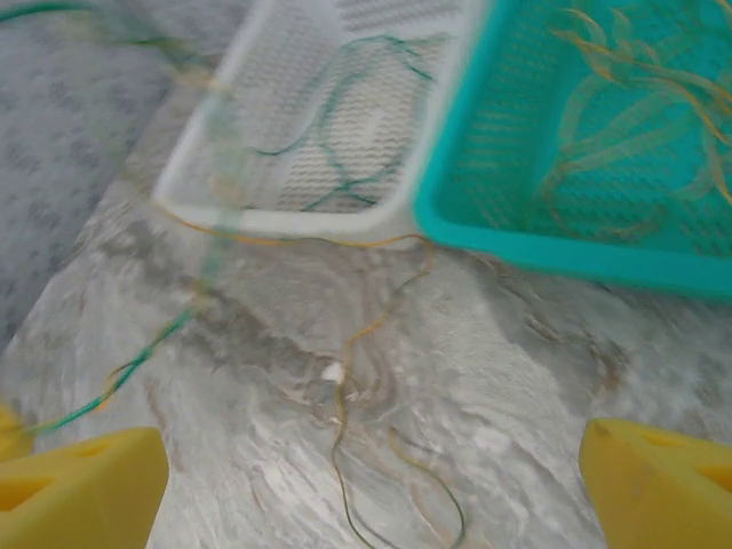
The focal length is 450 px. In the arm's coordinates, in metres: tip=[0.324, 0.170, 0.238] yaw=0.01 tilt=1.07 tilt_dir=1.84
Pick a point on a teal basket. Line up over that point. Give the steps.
Teal basket: at (482, 203)
Where the gripper would land: (531, 514)
Gap right in the picture ≈ 0.014 m, ignoring height (the point only appears left of the landing spot because of the viewpoint)
Gap up in the picture ≈ 0.185 m
Picture right, in the arm's axes = (cos(yaw), sin(yaw)) = (cos(0.01), sin(0.01)) = (1.000, 0.010)
Picture up, in the arm's axes = (-sin(yaw), cos(yaw)) = (-0.010, 1.000)
Move = gap right · picture right + gap up · picture up = 0.014 · (1.000, 0.010) + 0.185 · (-0.010, 1.000) = (0.012, 0.185) m
Goal = tip + move = (0.324, 0.170) + (0.012, 0.185) = (0.336, 0.355) m
Distance to move = √(0.012² + 0.185²) = 0.185 m
Lined up to begin with (within 0.02 m)? 0.185 ≥ 0.02, so no
